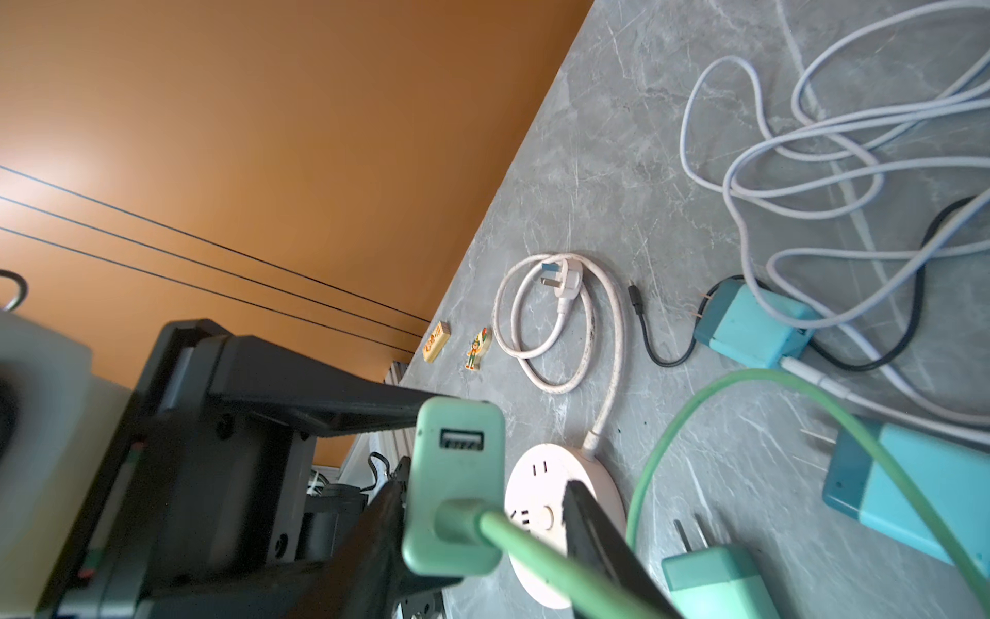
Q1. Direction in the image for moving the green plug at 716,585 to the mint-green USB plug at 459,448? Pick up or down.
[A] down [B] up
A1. B

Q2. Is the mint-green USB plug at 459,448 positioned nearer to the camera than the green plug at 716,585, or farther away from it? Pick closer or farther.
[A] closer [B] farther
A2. A

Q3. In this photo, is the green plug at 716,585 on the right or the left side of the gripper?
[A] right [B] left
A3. A

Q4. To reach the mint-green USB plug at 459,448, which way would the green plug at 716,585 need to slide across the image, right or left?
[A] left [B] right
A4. A

